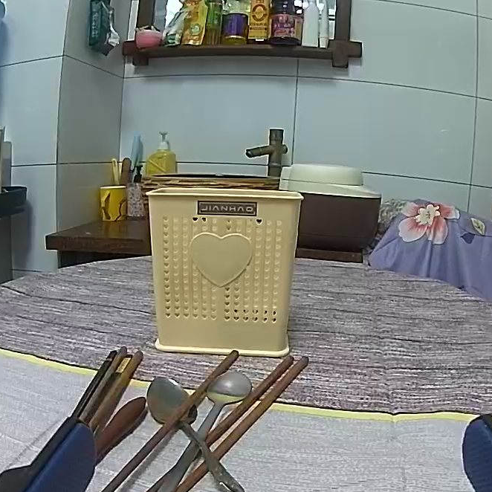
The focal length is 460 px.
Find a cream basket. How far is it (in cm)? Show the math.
Location: (223, 271)
Edge pixels: (153, 270), (291, 274)
Span in the image = sqrt((291 - 153)^2 + (274 - 270)^2) = 138 px
Actual span ≈ 12.9 cm
Depth = focal length * actual span / span in the image = 460 * 12.9 / 138 = 43.0 cm
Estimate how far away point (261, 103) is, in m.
1.382
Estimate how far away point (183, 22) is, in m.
1.246
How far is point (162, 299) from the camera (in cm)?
42.9
